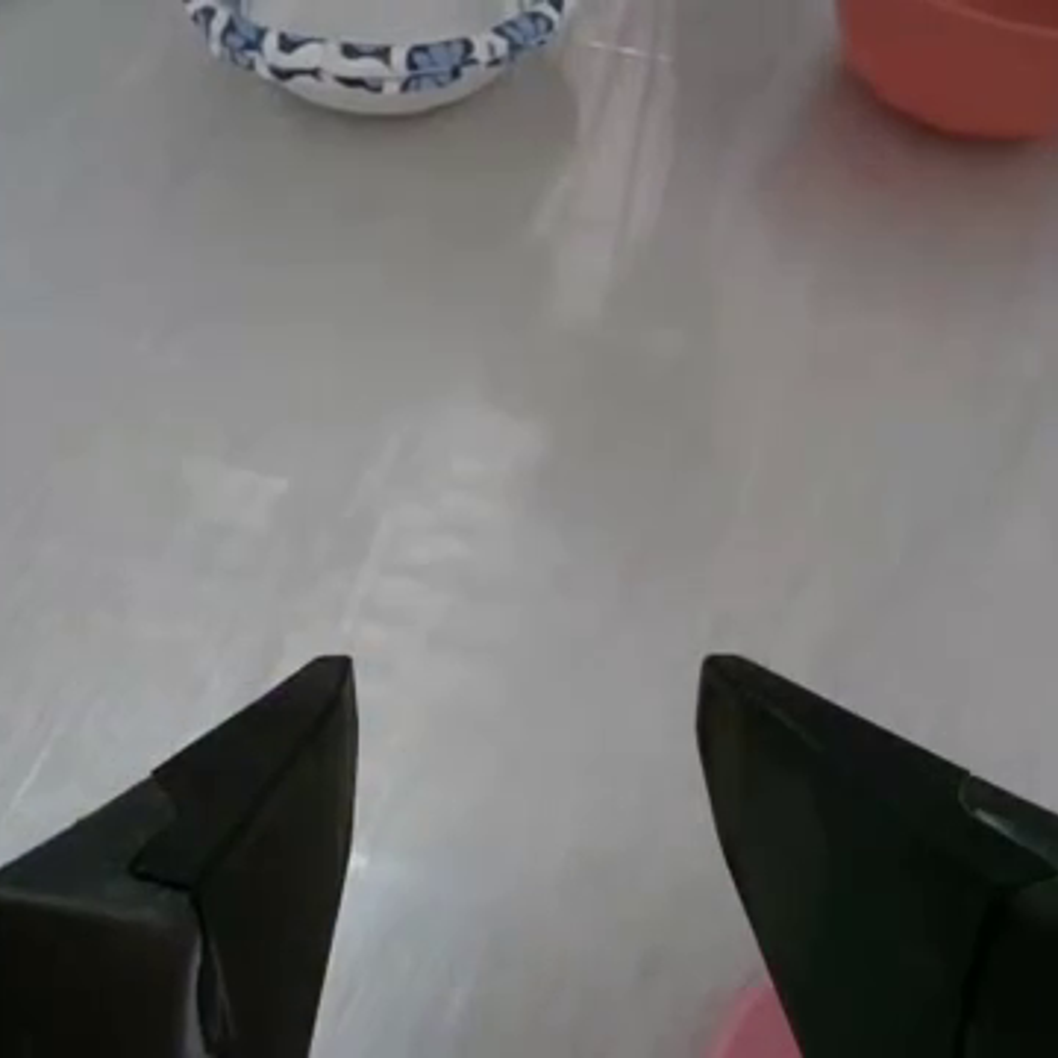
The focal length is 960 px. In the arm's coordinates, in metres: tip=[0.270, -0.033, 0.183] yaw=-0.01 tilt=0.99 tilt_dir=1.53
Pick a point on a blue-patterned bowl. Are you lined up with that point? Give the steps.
Blue-patterned bowl: pixel (365, 74)
Going straight down, the gripper lands at: (445, 1017)
Offset right in the image: about -0.037 m
Offset up in the image: about 0.365 m
Image right, in the arm's axes = (cos(yaw), sin(yaw)) = (cos(-0.01), sin(-0.01)) = (1.000, -0.010)
Image up, in the arm's axes = (-sin(yaw), cos(yaw)) = (0.010, 1.000)
Move = offset right * image right + offset up * image up = -0.037 * (1.000, -0.010) + 0.365 * (0.010, 1.000) = (-0.033, 0.365) m
Target = tip + move = (0.270, -0.033) + (-0.033, 0.365) = (0.237, 0.332) m
Distance to move = sqrt((-0.033)^2 + 0.365^2) = 0.366 m
Lined up (within 0.02 m)? 0.366 >= 0.02, so no
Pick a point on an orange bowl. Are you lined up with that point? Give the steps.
Orange bowl: pixel (1000, 69)
Going straight down, the gripper lands at: (445, 1017)
Offset right in the image: about 0.226 m
Offset up in the image: about 0.337 m
Image right, in the arm's axes = (cos(yaw), sin(yaw)) = (cos(-0.01), sin(-0.01)) = (1.000, -0.010)
Image up, in the arm's axes = (-sin(yaw), cos(yaw)) = (0.010, 1.000)
Move = offset right * image right + offset up * image up = 0.226 * (1.000, -0.010) + 0.337 * (0.010, 1.000) = (0.229, 0.335) m
Target = tip + move = (0.270, -0.033) + (0.229, 0.335) = (0.499, 0.302) m
Distance to move = sqrt(0.229^2 + 0.335^2) = 0.406 m
Lined up (within 0.02 m)? 0.406 >= 0.02, so no
